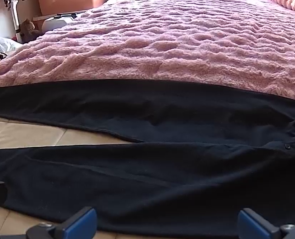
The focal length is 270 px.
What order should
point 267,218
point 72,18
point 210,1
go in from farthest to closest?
point 72,18
point 210,1
point 267,218

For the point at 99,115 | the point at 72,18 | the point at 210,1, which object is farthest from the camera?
the point at 72,18

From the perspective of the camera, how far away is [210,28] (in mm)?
998

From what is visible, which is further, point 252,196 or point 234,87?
point 234,87

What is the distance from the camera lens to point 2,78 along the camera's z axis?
0.740 meters

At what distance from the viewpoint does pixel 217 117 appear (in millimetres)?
564

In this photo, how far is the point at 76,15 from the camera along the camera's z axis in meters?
1.832

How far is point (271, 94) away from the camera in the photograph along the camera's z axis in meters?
0.605

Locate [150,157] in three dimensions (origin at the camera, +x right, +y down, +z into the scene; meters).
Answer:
(0.005, 0.069, 0.490)

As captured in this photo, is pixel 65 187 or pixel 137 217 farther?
pixel 65 187

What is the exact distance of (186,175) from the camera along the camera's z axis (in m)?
0.446

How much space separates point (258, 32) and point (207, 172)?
2.613ft

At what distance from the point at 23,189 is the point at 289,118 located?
1.851 feet

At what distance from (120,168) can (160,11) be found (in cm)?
101.9

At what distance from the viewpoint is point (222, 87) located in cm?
62.7

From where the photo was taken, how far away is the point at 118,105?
0.620 metres

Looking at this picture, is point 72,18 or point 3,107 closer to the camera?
point 3,107

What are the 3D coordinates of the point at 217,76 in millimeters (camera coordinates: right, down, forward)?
(174, -109, 652)

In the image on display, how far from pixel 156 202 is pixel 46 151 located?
0.851ft

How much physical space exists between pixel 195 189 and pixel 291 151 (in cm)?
19.2

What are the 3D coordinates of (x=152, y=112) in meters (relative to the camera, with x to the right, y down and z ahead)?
(0.011, -0.016, 0.596)

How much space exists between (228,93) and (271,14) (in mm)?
1032

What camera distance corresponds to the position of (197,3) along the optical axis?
57.55 inches
